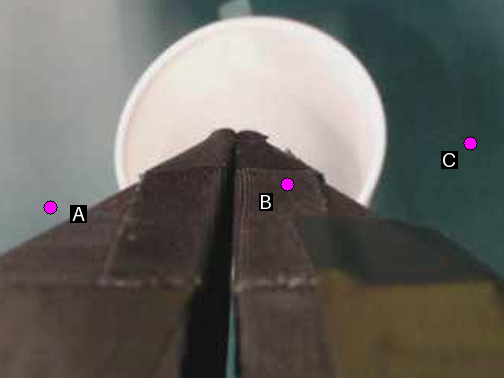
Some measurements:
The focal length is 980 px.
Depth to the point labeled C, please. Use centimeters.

approximately 34.1 centimeters

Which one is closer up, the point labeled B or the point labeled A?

the point labeled B

